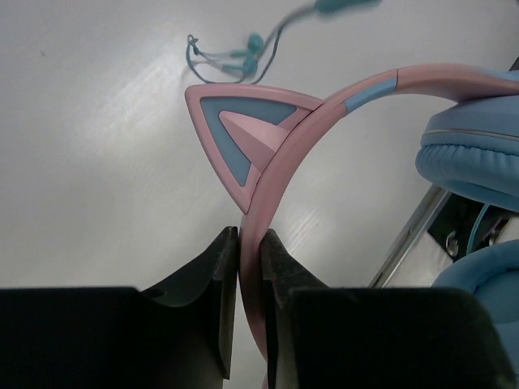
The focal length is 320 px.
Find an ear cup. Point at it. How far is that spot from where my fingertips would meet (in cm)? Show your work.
Where the fingertips would meet: pixel (249, 233), depth ≈ 14.9 cm
Ear cup: pixel (467, 156), depth ≈ 13.1 cm
Forward = object depth - fingertip depth = 13.1 - 14.9 = -1.8 cm
Right of the fingertips ≈ 9.1 cm
Down from the fingertips ≈ -3.4 cm
Distance = sqrt(forward^2 + right^2 + down^2) = sqrt((-1.8)^2 + 9.1^2 + (-3.4)^2) = 9.9 cm
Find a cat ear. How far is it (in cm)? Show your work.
Position in the image: (242, 121)
Opposite edges: (186, 90), (275, 152)
Size in pixels = sqrt((275 - 186)^2 + (152 - 90)^2) = 108 px
Physical size ≈ 4.2 cm
Depth = focal length * physical size / size in pixels = 320 * 4.2 / 108 = 12.4 cm
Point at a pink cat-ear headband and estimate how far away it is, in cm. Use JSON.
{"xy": [258, 131], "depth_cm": 12.5}
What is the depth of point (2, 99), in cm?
25.7
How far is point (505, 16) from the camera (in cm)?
46.8
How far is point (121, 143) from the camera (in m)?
0.285
